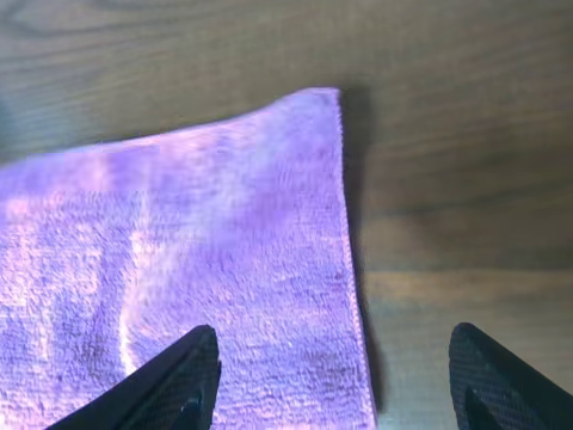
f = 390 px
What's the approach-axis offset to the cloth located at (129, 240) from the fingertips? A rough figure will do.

About 13 cm, forward only.

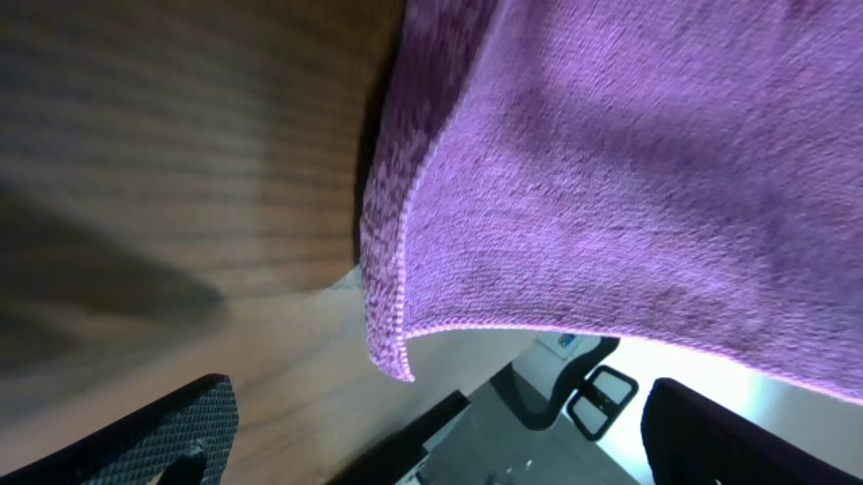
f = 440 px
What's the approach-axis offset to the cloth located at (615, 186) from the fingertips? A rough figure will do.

About 6 cm, forward only.

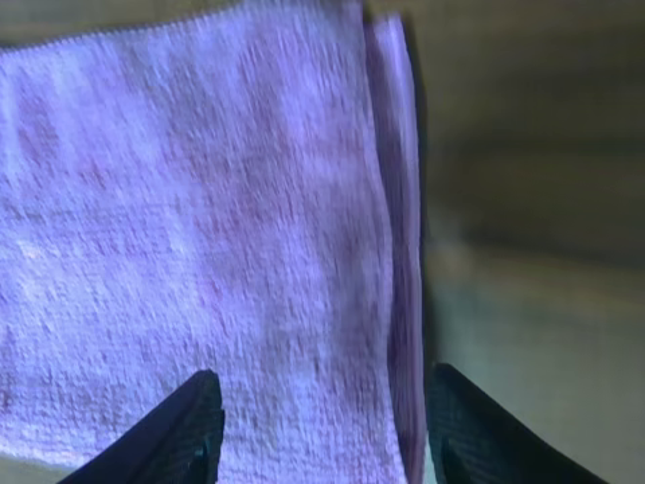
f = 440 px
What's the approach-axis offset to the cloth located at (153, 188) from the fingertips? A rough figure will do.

About 6 cm, forward only.

